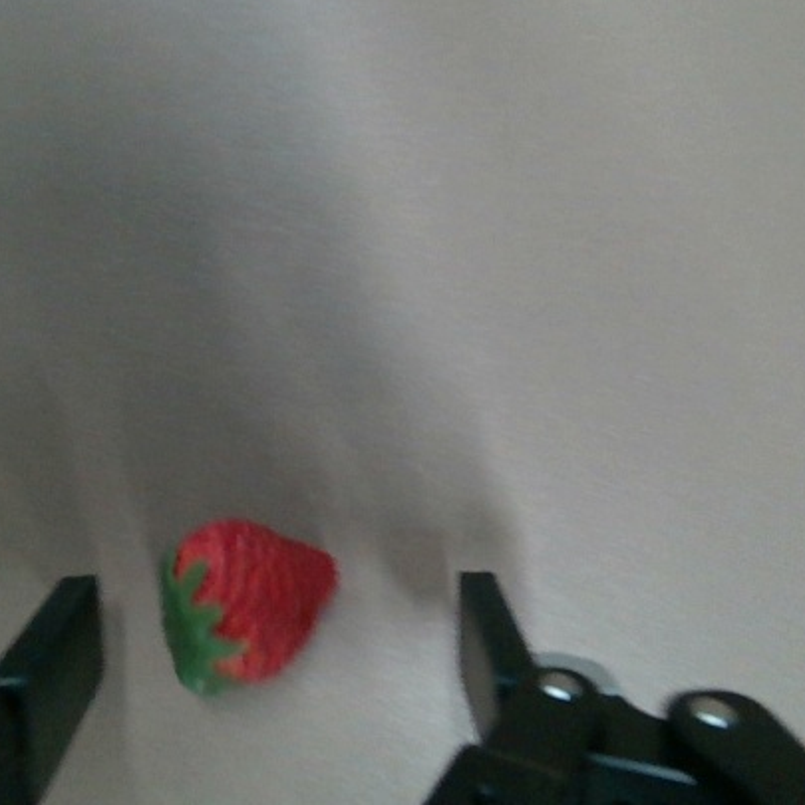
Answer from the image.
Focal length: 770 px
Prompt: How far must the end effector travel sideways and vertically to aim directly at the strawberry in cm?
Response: Left by 0.6 centimetres; up by 0.9 centimetres.

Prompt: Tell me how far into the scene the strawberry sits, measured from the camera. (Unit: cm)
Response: About 15.4 centimetres.

